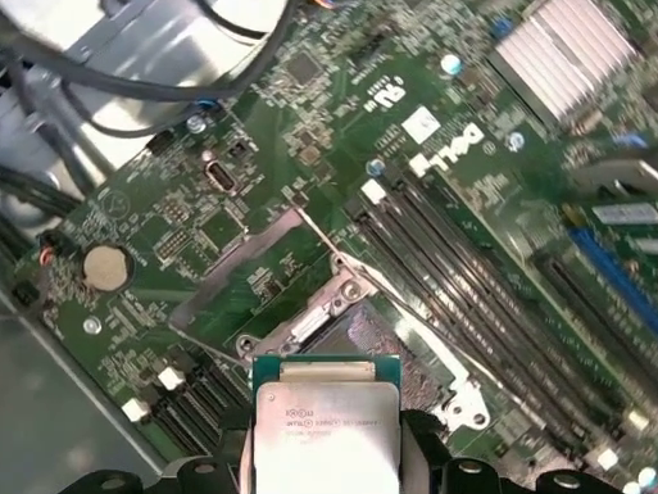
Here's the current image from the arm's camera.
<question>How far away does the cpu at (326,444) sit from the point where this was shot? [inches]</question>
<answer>5.6in</answer>
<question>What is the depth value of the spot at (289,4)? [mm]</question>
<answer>214mm</answer>
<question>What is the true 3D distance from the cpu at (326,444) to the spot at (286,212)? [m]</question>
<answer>0.111m</answer>
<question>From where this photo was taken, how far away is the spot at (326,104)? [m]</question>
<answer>0.225m</answer>
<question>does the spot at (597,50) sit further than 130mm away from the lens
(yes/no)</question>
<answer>yes</answer>
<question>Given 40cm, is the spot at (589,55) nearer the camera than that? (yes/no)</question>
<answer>yes</answer>
